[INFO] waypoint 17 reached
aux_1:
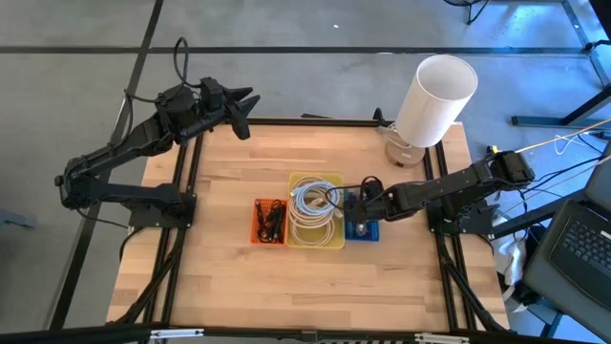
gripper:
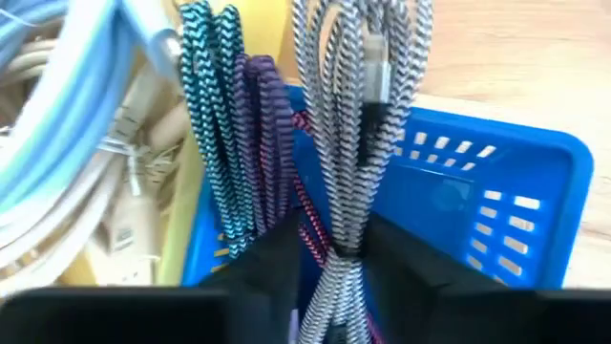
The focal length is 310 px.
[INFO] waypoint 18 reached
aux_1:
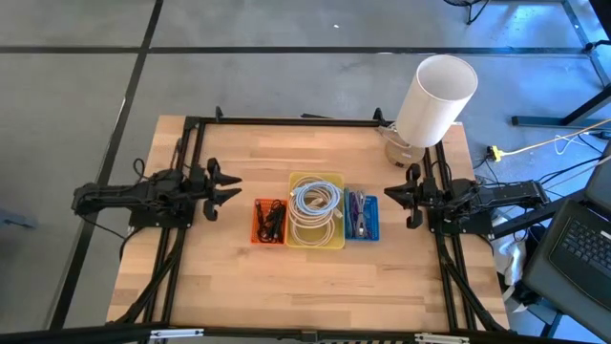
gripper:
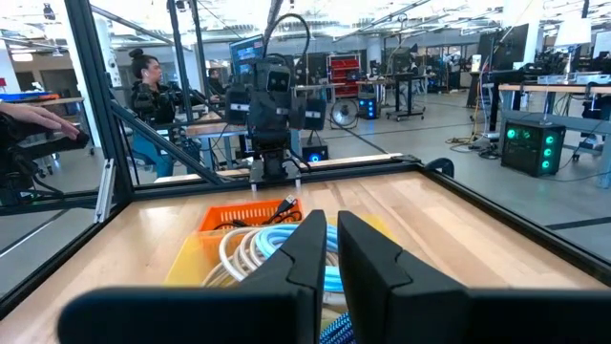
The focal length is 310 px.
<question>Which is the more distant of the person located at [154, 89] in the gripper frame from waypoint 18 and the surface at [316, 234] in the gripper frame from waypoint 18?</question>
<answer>person located at [154, 89] in the gripper frame from waypoint 18</answer>
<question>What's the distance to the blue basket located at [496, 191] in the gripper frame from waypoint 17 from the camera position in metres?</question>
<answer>0.122</answer>
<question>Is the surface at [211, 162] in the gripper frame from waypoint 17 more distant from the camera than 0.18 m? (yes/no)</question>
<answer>no</answer>
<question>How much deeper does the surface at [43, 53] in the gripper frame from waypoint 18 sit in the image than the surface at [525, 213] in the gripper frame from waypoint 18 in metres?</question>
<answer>2.073</answer>
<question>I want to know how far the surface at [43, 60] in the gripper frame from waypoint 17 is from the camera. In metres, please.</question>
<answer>0.158</answer>
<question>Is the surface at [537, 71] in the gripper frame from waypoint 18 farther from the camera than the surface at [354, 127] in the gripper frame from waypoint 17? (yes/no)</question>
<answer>yes</answer>
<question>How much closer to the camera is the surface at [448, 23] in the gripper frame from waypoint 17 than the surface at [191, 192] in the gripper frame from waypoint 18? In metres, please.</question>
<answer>0.610</answer>
